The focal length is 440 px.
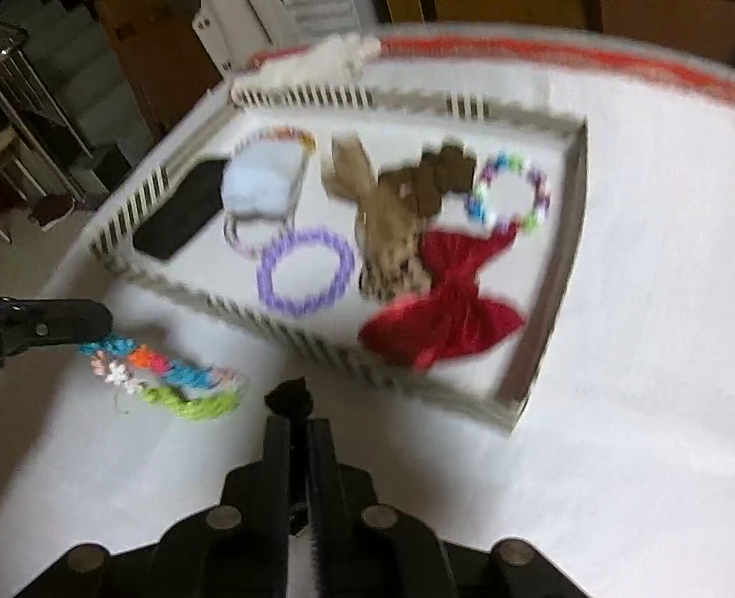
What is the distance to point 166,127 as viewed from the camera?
3.573 ft

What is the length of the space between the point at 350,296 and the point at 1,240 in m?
2.860

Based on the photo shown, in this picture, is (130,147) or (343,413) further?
(130,147)

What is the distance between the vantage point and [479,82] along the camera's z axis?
1.297 feet

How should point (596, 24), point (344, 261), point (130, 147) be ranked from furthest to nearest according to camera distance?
point (130, 147) > point (596, 24) > point (344, 261)

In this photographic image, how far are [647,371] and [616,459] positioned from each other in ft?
0.174

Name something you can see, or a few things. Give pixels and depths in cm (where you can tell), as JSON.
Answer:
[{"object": "bead ring", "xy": [306, 282]}, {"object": "bow", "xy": [447, 314], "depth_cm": 22.3}, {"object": "tray", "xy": [548, 329], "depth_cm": 19.6}, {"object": "counter", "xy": [670, 473]}, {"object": "bead bracelet", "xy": [173, 379]}, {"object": "flat case", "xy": [180, 213], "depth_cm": 31.0}]

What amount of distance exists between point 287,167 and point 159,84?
0.978 meters

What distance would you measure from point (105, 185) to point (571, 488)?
2327 mm

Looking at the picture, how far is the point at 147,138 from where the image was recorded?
212.0cm

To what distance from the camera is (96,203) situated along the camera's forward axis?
1905 mm

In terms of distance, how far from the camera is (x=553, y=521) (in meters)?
0.173

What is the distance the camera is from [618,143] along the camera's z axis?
0.311 m

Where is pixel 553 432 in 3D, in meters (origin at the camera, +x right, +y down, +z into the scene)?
(0.094, 0.063, 0.198)

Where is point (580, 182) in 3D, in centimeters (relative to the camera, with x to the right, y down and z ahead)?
(14.1, -7.5, 25.7)

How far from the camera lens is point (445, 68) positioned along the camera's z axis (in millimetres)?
424

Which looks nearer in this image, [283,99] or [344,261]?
[344,261]

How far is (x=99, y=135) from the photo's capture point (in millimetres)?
1960
